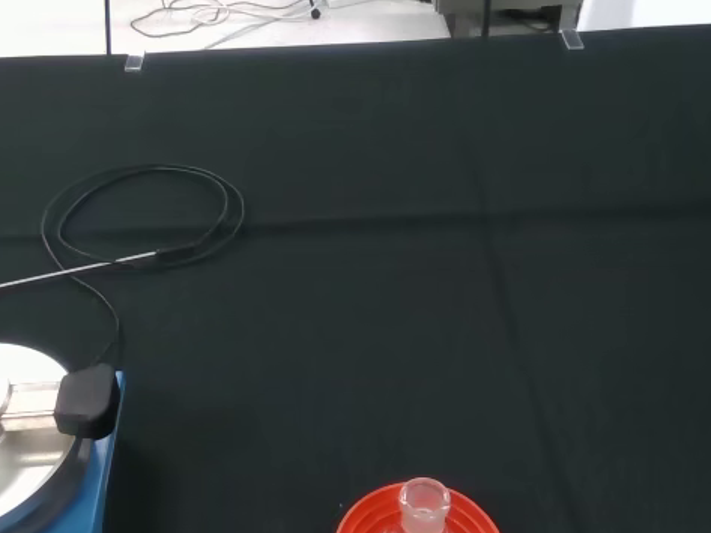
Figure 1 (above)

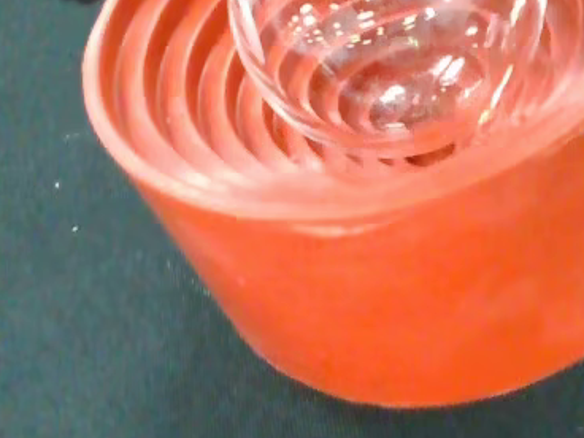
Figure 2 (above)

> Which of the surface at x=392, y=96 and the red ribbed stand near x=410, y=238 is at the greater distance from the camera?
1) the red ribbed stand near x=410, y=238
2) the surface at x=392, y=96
2
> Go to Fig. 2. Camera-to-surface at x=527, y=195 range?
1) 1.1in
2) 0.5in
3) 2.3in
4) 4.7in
4
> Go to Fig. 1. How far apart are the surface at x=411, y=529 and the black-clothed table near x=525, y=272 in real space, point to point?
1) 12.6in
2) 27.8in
1
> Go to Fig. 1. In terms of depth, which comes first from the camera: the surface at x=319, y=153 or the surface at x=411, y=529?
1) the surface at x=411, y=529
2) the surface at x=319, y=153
1
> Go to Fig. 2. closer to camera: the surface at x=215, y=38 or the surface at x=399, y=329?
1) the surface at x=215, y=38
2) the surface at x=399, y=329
2
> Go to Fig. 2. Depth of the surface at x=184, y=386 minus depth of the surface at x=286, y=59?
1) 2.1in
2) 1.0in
2
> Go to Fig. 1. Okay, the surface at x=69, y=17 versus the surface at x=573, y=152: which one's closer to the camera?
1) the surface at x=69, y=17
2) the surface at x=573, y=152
2
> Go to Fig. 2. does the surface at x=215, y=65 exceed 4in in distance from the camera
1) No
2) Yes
2
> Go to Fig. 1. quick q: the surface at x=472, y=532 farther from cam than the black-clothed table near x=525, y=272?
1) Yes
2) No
2
